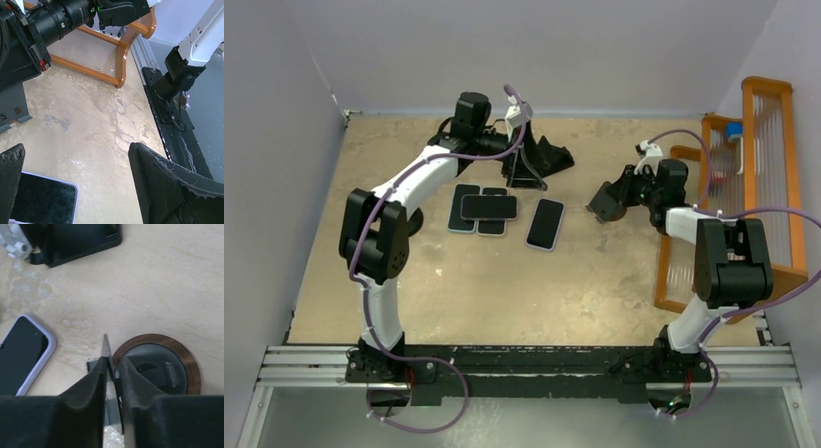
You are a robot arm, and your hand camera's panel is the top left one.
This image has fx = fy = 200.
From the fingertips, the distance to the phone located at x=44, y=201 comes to 21.6 centimeters.
